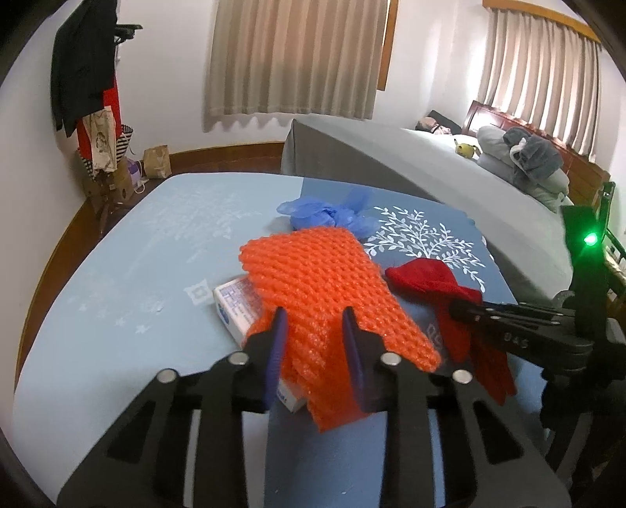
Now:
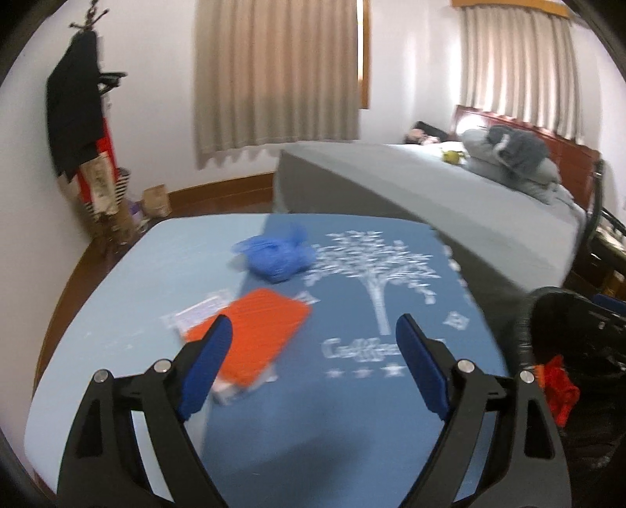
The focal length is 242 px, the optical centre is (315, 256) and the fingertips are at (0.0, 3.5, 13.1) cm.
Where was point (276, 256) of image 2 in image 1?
[336, 222]
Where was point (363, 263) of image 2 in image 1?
[416, 242]
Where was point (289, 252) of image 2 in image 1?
[352, 219]
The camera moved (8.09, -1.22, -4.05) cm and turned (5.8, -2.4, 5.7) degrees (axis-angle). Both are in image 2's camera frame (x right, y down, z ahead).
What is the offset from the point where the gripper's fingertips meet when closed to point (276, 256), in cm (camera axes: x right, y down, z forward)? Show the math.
In image 1: (336, 222)
Lens distortion: small
With the camera's turn undone = (336, 222) rotated by (-5.8, 2.4, -5.7) degrees = (344, 244)
Shift in x = 344 − 276 = 68 px
Pixels from centre = 344 − 315 = 29 px
Depth = (focal length × move right − pixels from centre × move ahead) / shift = (242 × 8.09 − 29 × (-4.05)) / 68 = (1957.78 − (-117.45)) / 68 = 2075.23 / 68 = 30.5 cm
Right of the camera = (x − centre x) × depth / focal length = (276 − 315) × 30.5 / 242 = -4.9 cm
Down from the camera = (y − centre y) × depth / focal length = (256 − 256) × 30.5 / 242 = 0.0 cm
From the fingertips = (right, down, depth) − fingertips = (-4.9, 0.0, 30.5) − (0.0, 3.5, 13.1) = (-4.9, -3.5, 17.4) cm
Between the fingers? no
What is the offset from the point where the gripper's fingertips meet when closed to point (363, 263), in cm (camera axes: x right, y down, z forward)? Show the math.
In image 1: (416, 242)
Lens distortion: too large to triangulate
Depth by eye ≈ 34.5 cm
Right of the camera ≈ 7.0 cm
Down from the camera ≈ 0.9 cm
From the fingertips = (right, down, depth) − fingertips = (7.0, 0.9, 34.5) − (0.0, 3.5, 13.1) = (7.0, -2.6, 21.4) cm
Between the fingers? no
